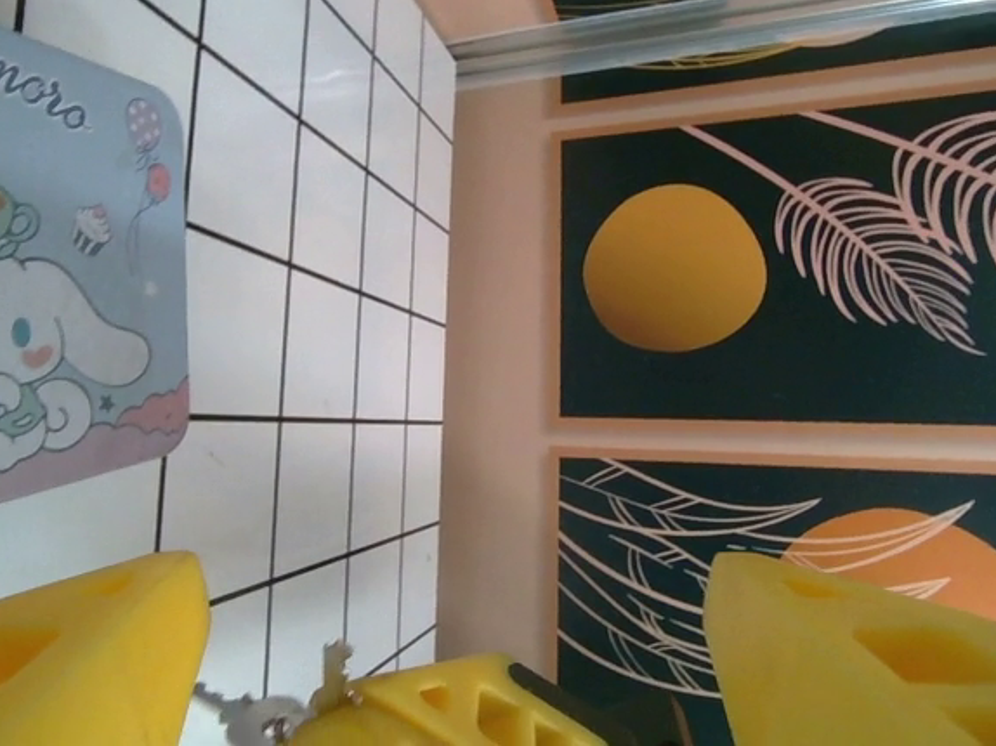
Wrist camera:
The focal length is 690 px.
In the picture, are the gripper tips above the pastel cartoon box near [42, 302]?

No.

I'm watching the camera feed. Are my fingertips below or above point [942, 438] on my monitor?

In the picture, the fingertips are below point [942, 438].

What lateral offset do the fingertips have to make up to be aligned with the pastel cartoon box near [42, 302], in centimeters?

My estimate is 11.7cm left.

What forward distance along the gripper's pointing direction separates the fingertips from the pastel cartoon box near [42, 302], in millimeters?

Something like 109mm.

